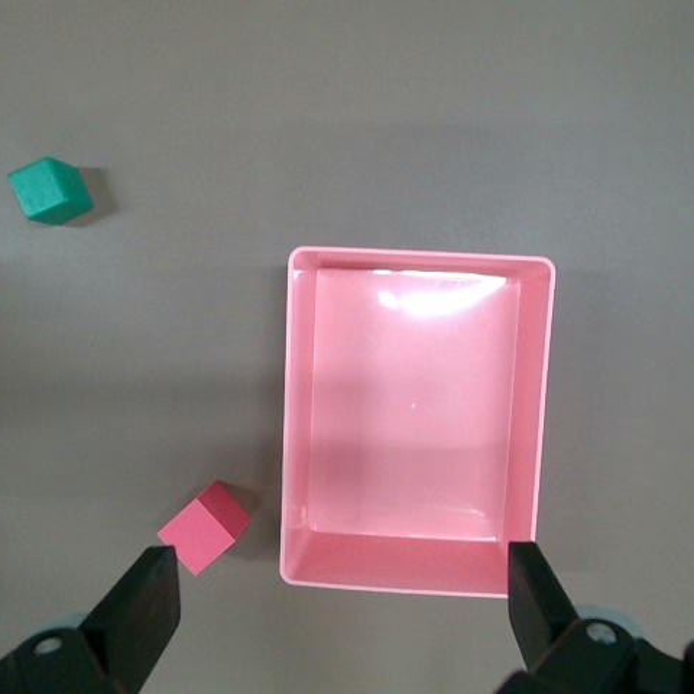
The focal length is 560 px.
fingers to the pink tray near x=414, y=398 forward along the gripper's pointing direction - 44 cm
the pink tray lateral position vs fingertips - right 5 cm
